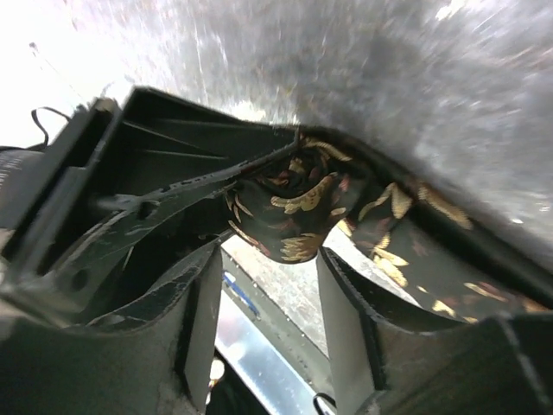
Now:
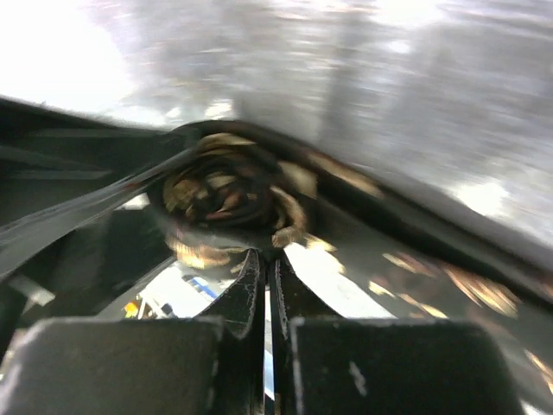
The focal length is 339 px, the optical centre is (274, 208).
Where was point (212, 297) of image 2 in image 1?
[235, 296]
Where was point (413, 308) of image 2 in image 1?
hidden
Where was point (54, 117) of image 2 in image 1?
[185, 106]
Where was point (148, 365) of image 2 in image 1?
on the gripper
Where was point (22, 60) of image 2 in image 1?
[116, 47]
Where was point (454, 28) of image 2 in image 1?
out of view
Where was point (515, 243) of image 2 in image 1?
out of view
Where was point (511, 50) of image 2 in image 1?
out of view
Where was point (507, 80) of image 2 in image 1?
out of view
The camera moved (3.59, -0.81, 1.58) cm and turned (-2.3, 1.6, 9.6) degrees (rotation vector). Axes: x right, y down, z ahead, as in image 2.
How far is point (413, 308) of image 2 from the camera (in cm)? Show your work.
Same point in image 1: hidden, so can't triangulate
Depth ≈ 15.4 cm
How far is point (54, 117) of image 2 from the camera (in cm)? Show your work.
Same point in image 1: (185, 106)
Lens distortion: small
With the camera's turn undone = (185, 106) rotated by (2.3, -1.6, -9.6) degrees = (156, 108)
Shift in x = 156 - 54 = 102 px
Pixels from centre = 156 - 274 = -118 px
Depth = (focal length · move right - pixels from centre · move ahead) / shift = (339 · 3.59 - (-118) · 1.58) / 102 = (1217.01 - (-186.44)) / 102 = 1403.45 / 102 = 13.8 cm
